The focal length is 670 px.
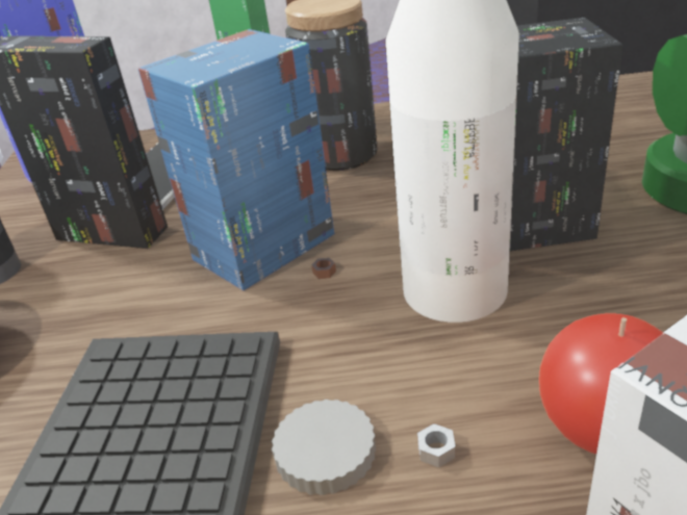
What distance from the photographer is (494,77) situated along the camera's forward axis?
0.37m

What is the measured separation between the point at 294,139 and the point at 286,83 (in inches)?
1.68

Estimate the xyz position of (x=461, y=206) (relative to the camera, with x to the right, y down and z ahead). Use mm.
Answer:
(72, -31, 410)

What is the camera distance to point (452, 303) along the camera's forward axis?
0.45m

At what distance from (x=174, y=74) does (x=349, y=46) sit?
0.20 m

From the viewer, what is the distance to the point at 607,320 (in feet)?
1.14

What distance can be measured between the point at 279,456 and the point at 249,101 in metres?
0.23

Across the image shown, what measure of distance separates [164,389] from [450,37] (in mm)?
265

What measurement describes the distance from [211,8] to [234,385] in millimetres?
440

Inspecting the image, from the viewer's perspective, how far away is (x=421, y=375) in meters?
0.43

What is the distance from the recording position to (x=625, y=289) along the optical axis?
0.47 metres

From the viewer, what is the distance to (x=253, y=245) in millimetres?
508

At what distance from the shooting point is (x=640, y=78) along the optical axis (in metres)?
0.78

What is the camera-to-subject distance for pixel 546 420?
15.14 inches

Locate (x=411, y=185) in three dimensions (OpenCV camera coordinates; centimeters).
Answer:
(4.2, -4.5, 41.7)

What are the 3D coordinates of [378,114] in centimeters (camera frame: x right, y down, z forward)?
(4.0, -16.3, 76.8)

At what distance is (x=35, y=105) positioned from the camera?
1.728ft

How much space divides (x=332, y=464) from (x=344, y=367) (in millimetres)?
86
